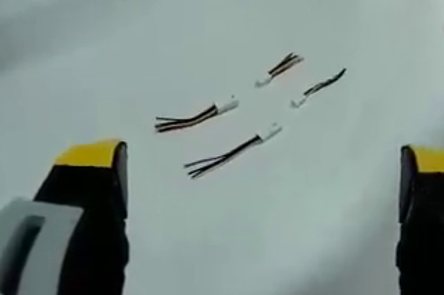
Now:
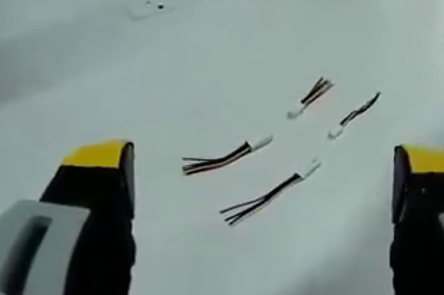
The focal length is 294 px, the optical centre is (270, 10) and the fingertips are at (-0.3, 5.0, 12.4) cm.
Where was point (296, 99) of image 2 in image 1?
[264, 70]
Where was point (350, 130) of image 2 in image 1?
[313, 101]
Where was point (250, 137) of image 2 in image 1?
[218, 101]
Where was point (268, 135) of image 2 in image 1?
[235, 100]
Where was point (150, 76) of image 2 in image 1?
[134, 49]
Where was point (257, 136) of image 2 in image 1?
[224, 100]
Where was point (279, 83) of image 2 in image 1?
[251, 56]
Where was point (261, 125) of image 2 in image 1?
[230, 90]
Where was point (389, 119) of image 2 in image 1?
[354, 95]
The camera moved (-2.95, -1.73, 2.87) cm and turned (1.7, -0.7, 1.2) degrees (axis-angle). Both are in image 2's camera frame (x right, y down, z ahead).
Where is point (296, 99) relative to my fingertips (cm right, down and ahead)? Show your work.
Same point in image 1: (264, 70)
Lens distortion: small
Without the rotation = (264, 70) rotated by (-1.7, 0.7, -1.2) degrees = (269, 79)
Shift in x = 269 − 296 = -27 px
Pixels from centre = 269 − 270 = -1 px
Depth = (focal length × move right − pixels from centre × move ahead) ÷ shift = (294 × (-2.95) − (-1) × 2.87) ÷ (-27) = (-867.3 − (-2.87)) ÷ (-27) = -864.43 ÷ (-27) = 32.0 cm
Right of the camera ≈ 2.9 cm
Down from the camera ≈ 10.1 cm
Offset = (right, down, depth) − fingertips = (2.9, 10.1, 32.0) − (-0.3, 5.0, 12.4) = (3.2, 5.1, 19.6) cm
Would closing now pinch that exact spot? no
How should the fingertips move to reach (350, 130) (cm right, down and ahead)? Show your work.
Same point in image 1: (313, 101)
Lens distortion: too large to triangulate
Depth ≈ 28.6 cm
Right of the camera ≈ 8.5 cm
Down from the camera ≈ 12.9 cm
Offset = (right, down, depth) − fingertips = (8.5, 12.9, 28.6) − (-0.3, 5.0, 12.4) = (8.8, 7.9, 16.2) cm
Would closing now pinch that exact spot? no
